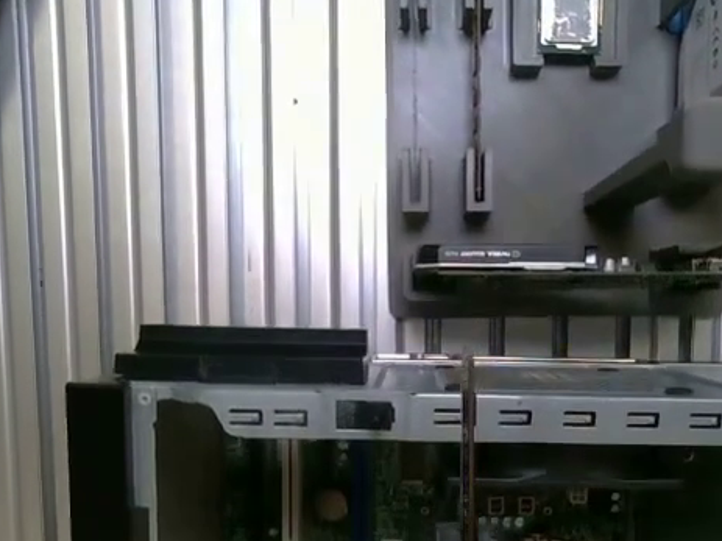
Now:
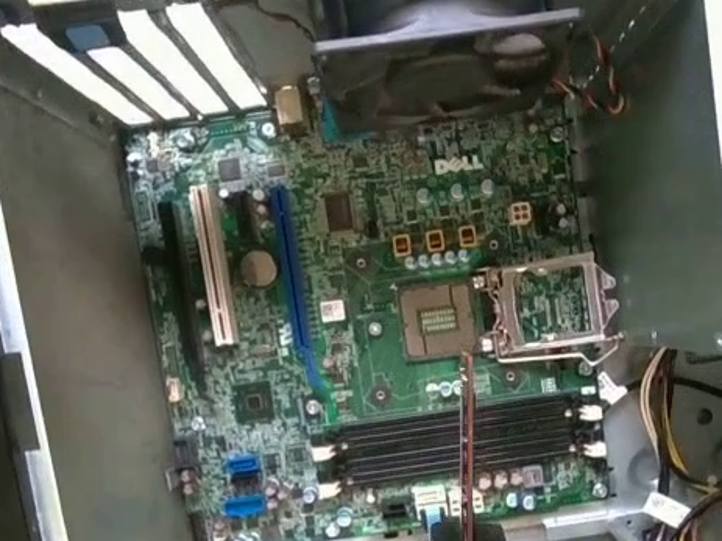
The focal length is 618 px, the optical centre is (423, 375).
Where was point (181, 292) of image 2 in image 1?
[258, 514]
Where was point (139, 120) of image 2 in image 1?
hidden
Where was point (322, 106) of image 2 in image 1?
hidden
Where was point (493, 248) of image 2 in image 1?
[547, 514]
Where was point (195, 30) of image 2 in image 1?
hidden
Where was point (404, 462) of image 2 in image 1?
out of view
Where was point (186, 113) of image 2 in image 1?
hidden
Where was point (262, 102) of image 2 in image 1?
hidden
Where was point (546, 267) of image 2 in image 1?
out of view
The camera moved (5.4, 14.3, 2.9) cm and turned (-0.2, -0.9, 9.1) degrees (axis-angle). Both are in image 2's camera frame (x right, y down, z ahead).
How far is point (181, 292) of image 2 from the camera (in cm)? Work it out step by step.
Same point in image 1: (258, 514)
Lens distortion: small
Corrected for the turn = (258, 514) rotated by (0.2, 0.9, -9.1) degrees = (292, 535)
Parallax in y = 535 - 292 = 243 px
Pixels from centre = 535 - 375 = 160 px
Depth = (focal length · move down - pixels from centre · move ahead) / parallax = (618 · 14.3 - 160 · 2.9) / 243 = (8837.4 - 464) / 243 = 8373.4 / 243 = 34.5 cm
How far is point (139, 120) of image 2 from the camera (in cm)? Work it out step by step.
Same point in image 1: hidden, so can't triangulate
Depth by eye ≈ 33.2 cm
